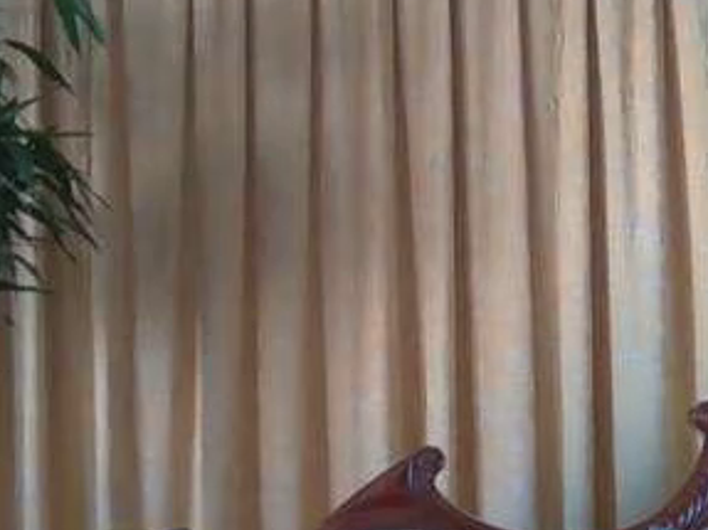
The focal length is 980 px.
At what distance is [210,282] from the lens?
2.529 m

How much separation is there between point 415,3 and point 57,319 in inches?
48.73

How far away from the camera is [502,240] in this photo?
245.9 centimetres

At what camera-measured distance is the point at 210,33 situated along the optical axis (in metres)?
2.580

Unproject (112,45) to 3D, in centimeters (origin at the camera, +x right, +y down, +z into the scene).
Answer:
(-63.3, -57.3, 259.5)

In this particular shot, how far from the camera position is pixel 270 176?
2.540m

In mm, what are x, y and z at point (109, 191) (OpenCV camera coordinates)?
(-637, -191, 2565)

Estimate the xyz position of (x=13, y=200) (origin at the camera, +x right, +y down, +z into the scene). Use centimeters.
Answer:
(-70.3, -13.1, 203.1)

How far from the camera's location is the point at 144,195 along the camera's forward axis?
2.558 m

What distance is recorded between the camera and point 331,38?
2555 millimetres

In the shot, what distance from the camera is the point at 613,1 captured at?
2.495 meters

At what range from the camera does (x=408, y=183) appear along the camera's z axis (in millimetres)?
2505

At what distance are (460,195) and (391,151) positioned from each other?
211 mm

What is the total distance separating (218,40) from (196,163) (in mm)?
328

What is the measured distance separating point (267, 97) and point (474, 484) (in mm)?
1131

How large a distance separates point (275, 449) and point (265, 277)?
0.446 m

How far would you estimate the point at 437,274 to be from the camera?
2.469 m

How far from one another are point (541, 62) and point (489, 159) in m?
0.281
